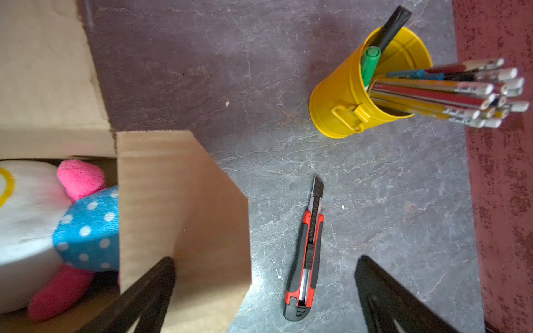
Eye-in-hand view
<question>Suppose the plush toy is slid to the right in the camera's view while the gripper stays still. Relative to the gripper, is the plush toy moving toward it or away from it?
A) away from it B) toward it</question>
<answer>B) toward it</answer>
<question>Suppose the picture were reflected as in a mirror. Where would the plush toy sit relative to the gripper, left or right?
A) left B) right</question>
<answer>B) right</answer>
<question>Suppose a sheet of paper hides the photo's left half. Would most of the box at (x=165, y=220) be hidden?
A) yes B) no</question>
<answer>A) yes</answer>
